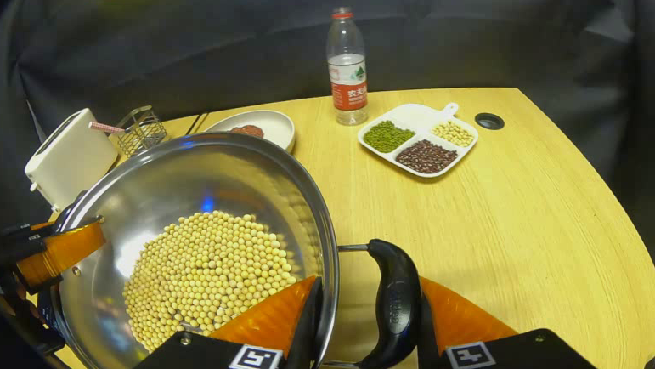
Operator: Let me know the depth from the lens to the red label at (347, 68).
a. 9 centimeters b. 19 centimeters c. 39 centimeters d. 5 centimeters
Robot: c
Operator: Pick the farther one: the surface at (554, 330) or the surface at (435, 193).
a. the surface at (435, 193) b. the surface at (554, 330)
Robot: a
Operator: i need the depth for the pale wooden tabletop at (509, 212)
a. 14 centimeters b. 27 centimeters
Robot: b
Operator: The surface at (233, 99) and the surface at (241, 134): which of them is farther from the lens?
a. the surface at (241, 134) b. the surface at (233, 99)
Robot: b
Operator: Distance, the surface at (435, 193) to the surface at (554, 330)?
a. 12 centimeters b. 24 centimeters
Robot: b
